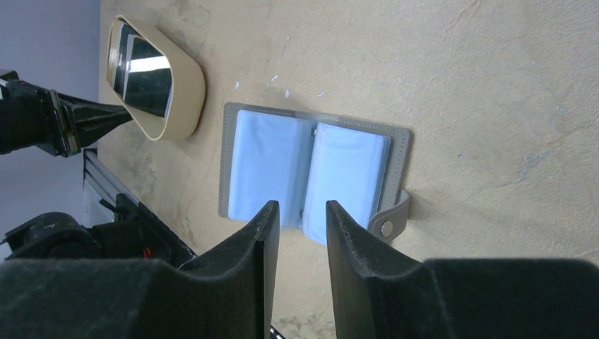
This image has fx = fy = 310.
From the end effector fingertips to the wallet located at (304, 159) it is 102 mm.
